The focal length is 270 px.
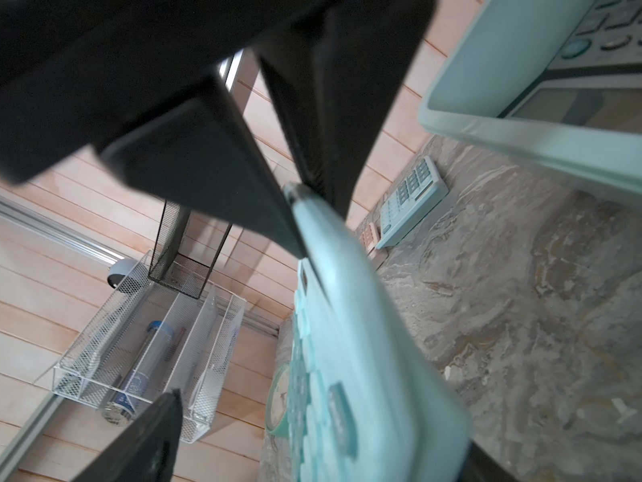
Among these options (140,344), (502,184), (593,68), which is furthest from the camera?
(140,344)

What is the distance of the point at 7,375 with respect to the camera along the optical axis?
1.504ft

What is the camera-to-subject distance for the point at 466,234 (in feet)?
1.09

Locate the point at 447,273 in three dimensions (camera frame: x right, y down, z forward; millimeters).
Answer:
(144, 36, 332)

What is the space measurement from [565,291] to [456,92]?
16.6cm

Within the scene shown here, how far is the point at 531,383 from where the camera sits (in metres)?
0.22

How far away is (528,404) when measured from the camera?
214mm

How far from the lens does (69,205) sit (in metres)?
0.64

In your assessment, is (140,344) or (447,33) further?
(140,344)

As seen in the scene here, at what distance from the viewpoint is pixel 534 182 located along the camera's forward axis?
28.7cm

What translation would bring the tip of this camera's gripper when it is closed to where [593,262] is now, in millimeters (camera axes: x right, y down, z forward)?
(206, -38, 126)

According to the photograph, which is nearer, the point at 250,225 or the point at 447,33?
the point at 250,225

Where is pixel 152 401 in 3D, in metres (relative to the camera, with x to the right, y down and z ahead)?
(-0.365, 0.324, 0.535)

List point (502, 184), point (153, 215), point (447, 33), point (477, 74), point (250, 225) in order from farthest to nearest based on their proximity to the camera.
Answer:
point (153, 215) > point (447, 33) > point (502, 184) > point (477, 74) > point (250, 225)

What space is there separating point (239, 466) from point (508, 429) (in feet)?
1.94

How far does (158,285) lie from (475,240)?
0.67m

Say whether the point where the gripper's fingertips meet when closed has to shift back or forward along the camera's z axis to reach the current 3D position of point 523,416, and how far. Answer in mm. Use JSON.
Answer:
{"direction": "forward", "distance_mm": 120}

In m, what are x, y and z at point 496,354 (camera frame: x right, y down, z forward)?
(0.148, 0.091, 0.248)

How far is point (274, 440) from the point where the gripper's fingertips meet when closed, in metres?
0.56

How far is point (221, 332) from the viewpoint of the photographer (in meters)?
0.71

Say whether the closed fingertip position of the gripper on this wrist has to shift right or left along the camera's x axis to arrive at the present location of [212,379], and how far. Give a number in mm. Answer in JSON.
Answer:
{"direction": "left", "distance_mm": 239}

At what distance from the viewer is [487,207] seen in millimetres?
324

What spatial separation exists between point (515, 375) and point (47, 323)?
848mm

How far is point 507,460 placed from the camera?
209mm

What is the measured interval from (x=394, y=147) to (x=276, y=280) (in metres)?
0.44

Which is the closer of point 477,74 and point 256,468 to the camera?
point 477,74

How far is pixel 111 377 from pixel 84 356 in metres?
0.07
